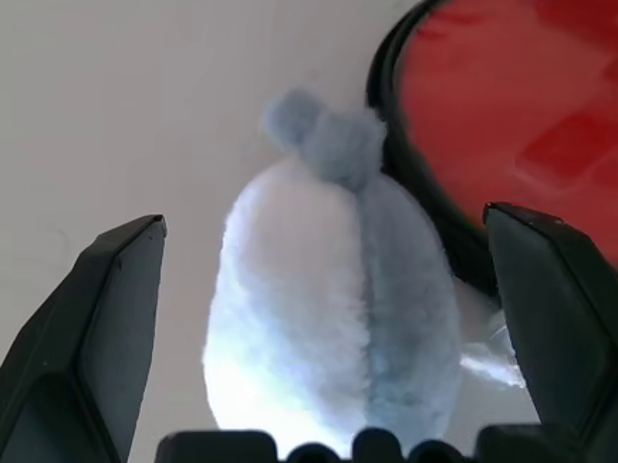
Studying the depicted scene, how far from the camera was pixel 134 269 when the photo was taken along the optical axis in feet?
0.34

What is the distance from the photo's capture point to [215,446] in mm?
65

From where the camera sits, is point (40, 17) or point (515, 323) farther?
point (40, 17)

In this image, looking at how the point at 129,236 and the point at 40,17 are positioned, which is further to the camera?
the point at 40,17

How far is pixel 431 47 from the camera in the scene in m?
0.25

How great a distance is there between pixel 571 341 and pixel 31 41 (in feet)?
1.01

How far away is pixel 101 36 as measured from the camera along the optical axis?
29.1cm

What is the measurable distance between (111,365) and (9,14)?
0.30 m

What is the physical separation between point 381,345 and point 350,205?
0.03 metres

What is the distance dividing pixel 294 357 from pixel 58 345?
0.06m

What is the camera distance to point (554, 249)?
0.10 m

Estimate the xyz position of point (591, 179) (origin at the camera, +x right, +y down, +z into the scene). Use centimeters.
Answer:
(10.4, -1.9, 20.9)

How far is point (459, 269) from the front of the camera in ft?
0.66

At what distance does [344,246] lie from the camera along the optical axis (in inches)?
4.96

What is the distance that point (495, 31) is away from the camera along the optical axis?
0.25m

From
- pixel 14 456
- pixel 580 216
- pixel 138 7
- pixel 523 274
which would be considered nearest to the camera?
pixel 14 456

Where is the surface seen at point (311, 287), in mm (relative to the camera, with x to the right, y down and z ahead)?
(1, 12, 125)

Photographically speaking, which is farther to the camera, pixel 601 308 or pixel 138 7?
pixel 138 7

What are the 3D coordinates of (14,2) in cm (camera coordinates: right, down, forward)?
(-17.3, -13.5, 31.7)

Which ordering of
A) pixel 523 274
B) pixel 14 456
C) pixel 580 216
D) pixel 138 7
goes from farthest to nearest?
pixel 138 7 > pixel 580 216 > pixel 523 274 > pixel 14 456

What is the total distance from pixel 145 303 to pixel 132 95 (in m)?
0.18

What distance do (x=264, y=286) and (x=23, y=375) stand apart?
0.06 metres

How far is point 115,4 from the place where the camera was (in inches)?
11.97
